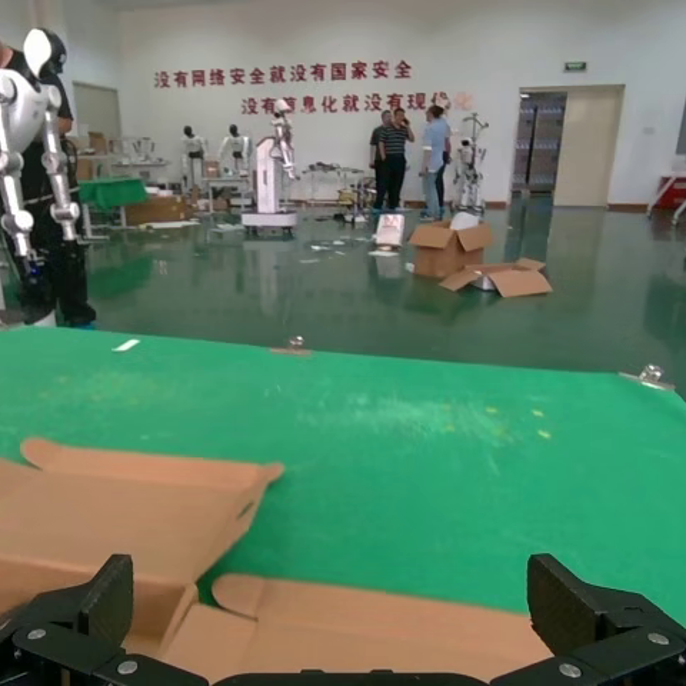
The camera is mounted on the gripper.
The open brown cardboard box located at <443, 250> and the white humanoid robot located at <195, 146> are 406 cm apart.
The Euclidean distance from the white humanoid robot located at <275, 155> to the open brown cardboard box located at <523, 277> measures 326 cm.
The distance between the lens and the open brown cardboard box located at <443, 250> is 372 cm.
